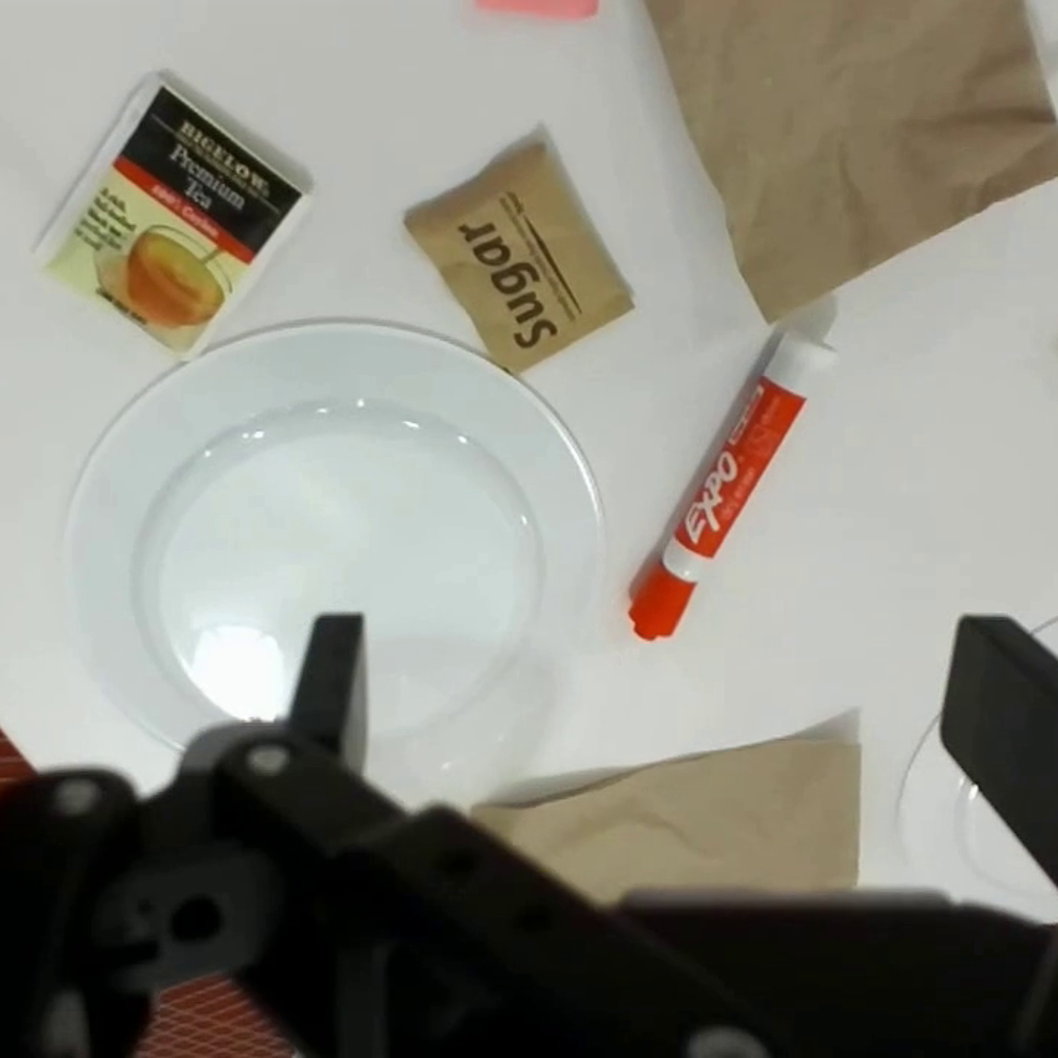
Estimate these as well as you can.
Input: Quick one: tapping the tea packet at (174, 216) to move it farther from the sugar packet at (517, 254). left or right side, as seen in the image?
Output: Right
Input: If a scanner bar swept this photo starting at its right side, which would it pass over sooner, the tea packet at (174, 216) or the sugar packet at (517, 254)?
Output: The sugar packet
